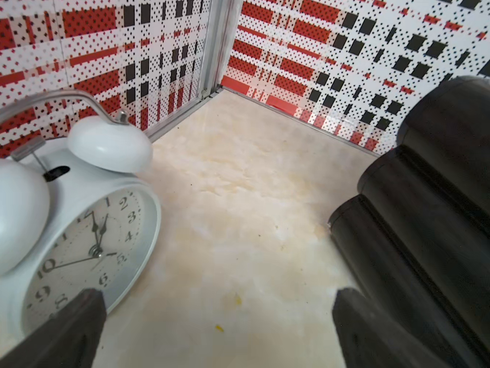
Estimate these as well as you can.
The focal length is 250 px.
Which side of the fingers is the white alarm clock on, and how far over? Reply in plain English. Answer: Looks like 76 millimetres left.
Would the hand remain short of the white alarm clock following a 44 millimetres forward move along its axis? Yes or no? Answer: No
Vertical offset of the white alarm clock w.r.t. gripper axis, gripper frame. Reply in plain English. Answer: 20 millimetres up relative to the gripper axis.
